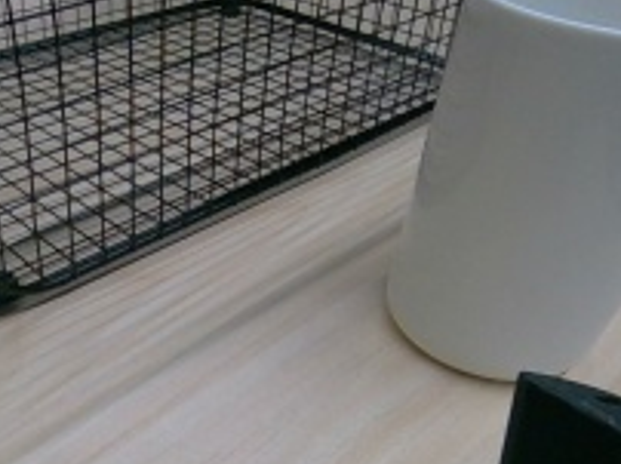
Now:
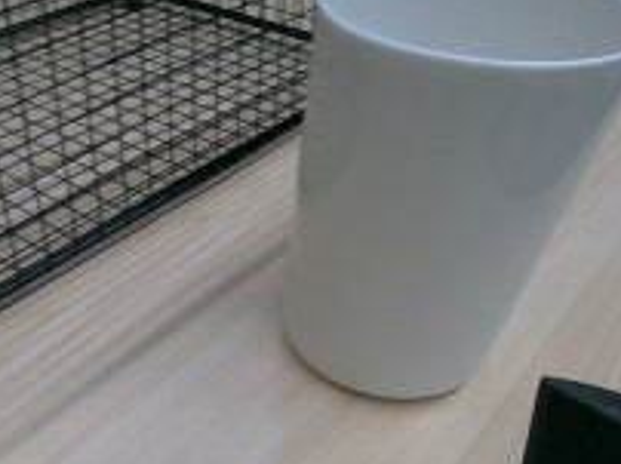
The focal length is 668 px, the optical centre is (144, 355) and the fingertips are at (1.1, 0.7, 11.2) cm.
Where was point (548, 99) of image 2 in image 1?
out of view
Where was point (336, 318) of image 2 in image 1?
[448, 293]
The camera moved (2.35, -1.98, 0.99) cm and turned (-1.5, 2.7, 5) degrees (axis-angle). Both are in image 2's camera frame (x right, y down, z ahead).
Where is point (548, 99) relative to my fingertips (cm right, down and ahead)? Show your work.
In image 1: out of view, so can't triangulate
Estimated depth ≈ 12.7 cm
Right of the camera = (x − centre x) × depth / focal length = (548 − 144) × 12.7 / 668 = 7.7 cm
Down from the camera = (y − centre y) × depth / focal length = (99 − 355) × 12.7 / 668 = -4.9 cm
Offset = (right, down, depth) − fingertips = (7.7, -4.9, 12.7) − (1.1, 0.7, 11.2) = (6.6, -5.6, 1.5) cm
Would the fingertips close on that exact spot? no
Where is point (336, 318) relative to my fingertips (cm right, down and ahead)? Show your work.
In image 1: (448, 293)
Lens distortion: small
With the camera's turn undone = (448, 293) rotated by (1.5, -2.7, -5) degrees = (405, 252)
Parallax in x = 405 − 336 = 69 px
Pixels from centre = 405 − 144 = 261 px
Depth = (focal length × move right − pixels from centre × move ahead) / parallax = (668 × 2.35 − 261 × 0.99) / 69 = (1569.8 − 258.39) / 69 = 1311.41 / 69 = 19.0 cm
Right of the camera = (x − centre x) × depth / focal length = (336 − 144) × 19.0 / 668 = 5.5 cm
Down from the camera = (y − centre y) × depth / focal length = (318 − 355) × 19.0 / 668 = -1.1 cm
Offset = (right, down, depth) − fingertips = (5.5, -1.1, 19.0) − (1.1, 0.7, 11.2) = (4.4, -1.8, 7.8) cm
Would the fingertips close on that exact spot? no
